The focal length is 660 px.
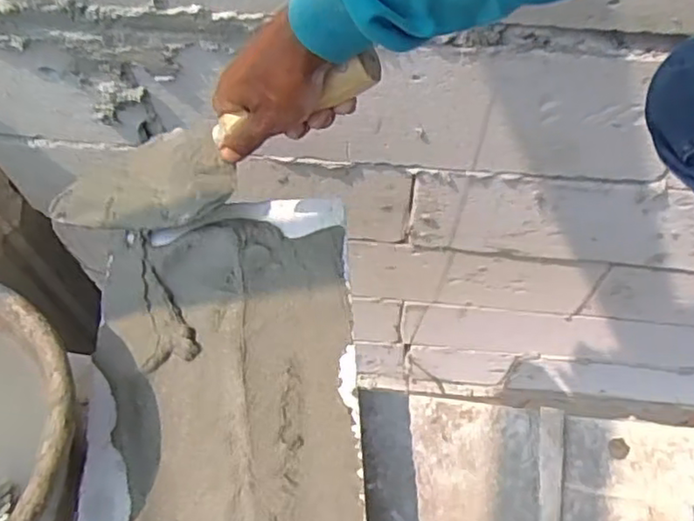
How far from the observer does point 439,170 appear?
79.4 centimetres

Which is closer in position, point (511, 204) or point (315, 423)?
point (315, 423)

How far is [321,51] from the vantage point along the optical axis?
0.387m

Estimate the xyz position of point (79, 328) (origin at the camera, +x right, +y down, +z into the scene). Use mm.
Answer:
(-891, 226, 2200)

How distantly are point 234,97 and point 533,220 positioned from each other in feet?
1.783

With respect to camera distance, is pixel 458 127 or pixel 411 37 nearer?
pixel 411 37

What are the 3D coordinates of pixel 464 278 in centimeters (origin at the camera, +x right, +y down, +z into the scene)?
(18.6, 2.8, 104.4)

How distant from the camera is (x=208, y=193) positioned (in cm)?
52.5

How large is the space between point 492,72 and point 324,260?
265 millimetres

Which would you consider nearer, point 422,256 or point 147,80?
point 147,80

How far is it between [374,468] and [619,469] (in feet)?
0.648

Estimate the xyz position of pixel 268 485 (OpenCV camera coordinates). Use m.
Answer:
(-0.054, 0.154, 0.451)

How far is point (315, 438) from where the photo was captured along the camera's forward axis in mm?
468

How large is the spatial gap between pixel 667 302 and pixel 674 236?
0.220m

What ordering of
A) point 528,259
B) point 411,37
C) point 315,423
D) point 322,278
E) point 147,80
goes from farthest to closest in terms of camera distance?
point 528,259 → point 147,80 → point 322,278 → point 315,423 → point 411,37

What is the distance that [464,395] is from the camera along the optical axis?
1506 millimetres

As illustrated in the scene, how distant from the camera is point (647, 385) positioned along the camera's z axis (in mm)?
1366

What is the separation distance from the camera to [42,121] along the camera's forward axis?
2.530ft

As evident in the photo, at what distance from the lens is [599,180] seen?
77.8cm

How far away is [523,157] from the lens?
75.8cm

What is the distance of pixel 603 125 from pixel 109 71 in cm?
51.9

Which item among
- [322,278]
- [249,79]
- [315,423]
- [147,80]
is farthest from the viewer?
[147,80]

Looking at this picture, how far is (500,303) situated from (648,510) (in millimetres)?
606
